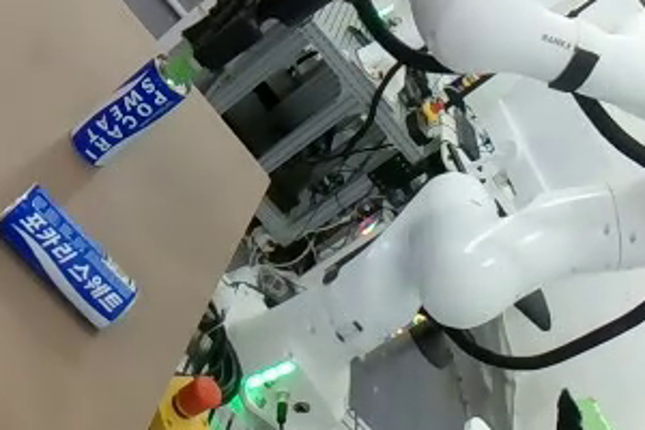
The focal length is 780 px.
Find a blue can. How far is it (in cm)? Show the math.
Location: (35, 224)
Edges: (13, 204), (124, 315)
Span in pixels = sqrt((124 - 13)**2 + (315 - 204)**2) = 157 px
True span ~ 13.3 cm
Distance = focal length * true span / span in pixels = 780 * 13.3 / 157 = 66.1 cm
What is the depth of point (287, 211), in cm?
301.4
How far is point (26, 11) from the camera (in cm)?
83.7
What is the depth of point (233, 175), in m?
1.048
